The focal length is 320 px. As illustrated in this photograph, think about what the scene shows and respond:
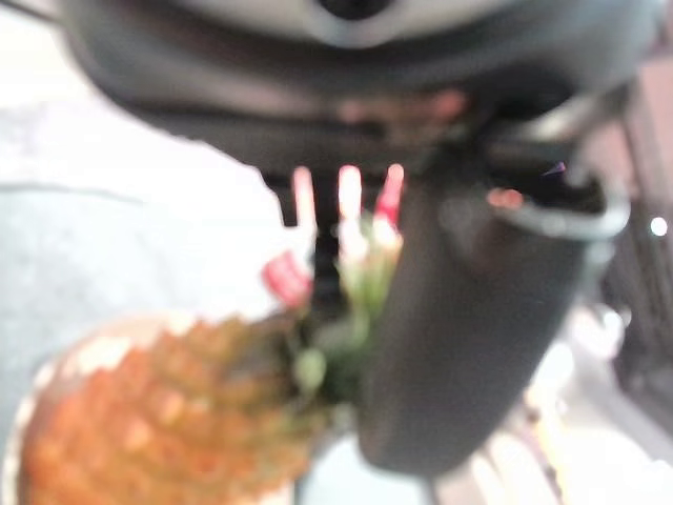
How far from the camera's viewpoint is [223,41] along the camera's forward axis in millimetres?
40

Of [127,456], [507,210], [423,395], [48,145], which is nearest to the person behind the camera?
[507,210]

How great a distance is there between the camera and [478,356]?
0.197 ft

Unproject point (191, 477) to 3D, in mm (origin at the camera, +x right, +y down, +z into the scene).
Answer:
(-51, 68, 103)

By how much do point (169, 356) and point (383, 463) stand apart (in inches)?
3.30

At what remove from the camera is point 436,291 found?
0.06 m

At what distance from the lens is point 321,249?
117 mm

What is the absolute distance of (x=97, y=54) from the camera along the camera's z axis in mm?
45

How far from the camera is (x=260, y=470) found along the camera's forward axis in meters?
0.11

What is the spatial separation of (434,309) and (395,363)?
2.2 cm

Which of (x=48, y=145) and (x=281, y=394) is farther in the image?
(x=48, y=145)

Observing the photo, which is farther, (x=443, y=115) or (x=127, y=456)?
(x=127, y=456)

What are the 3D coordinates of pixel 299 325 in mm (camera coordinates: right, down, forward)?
(-19, 22, 116)

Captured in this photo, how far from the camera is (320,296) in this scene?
4.61 inches

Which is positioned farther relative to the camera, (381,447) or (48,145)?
(48,145)

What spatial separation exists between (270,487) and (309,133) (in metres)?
0.12

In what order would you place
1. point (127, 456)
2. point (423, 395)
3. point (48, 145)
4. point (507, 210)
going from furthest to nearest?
point (48, 145) → point (127, 456) → point (423, 395) → point (507, 210)

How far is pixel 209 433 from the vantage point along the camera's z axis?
104mm

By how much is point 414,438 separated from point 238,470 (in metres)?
0.06

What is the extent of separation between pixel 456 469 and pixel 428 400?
34mm

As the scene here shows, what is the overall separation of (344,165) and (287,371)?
83 mm

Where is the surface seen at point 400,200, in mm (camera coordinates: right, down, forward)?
(11, -15, 71)

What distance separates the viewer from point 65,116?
0.56m
